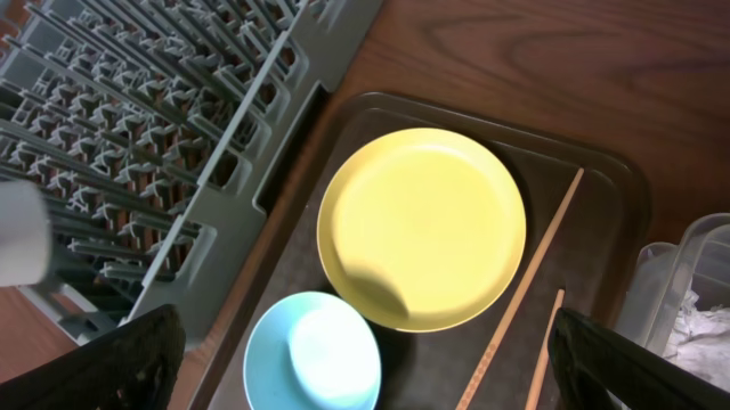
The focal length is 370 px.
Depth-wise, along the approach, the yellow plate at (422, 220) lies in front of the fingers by 24 cm.
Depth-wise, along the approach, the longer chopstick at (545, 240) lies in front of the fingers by 20 cm.
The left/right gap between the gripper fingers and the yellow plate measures 6 cm to the right.
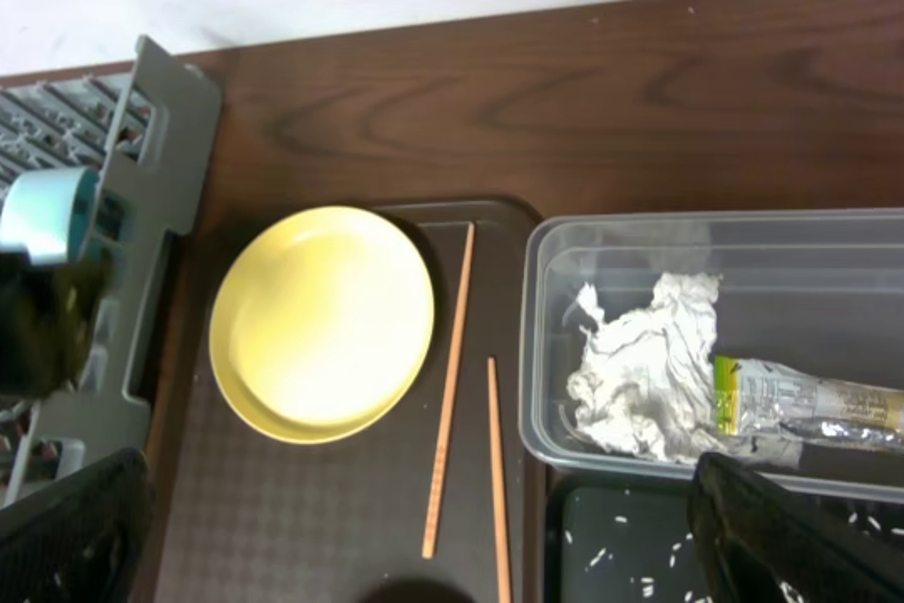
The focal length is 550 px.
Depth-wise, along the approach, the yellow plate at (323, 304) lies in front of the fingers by 32 cm.
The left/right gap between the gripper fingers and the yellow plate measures 7 cm to the left.
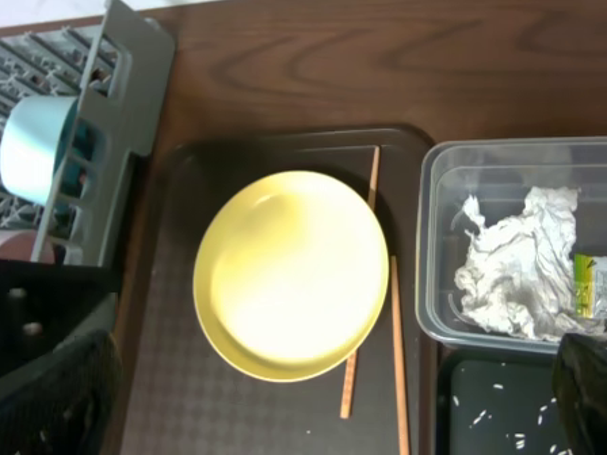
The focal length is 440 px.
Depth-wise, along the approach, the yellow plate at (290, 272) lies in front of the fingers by 27 cm.
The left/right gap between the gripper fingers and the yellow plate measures 4 cm to the left.
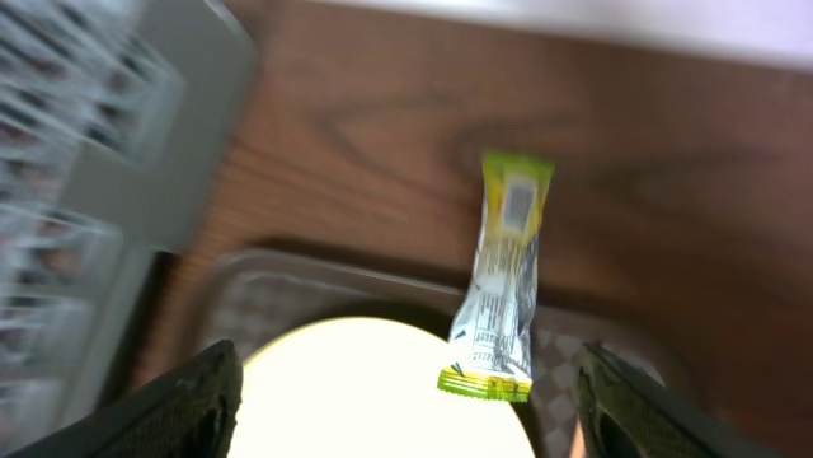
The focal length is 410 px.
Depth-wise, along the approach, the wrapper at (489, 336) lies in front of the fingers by 9 cm.
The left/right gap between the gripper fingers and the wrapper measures 4 cm to the right.
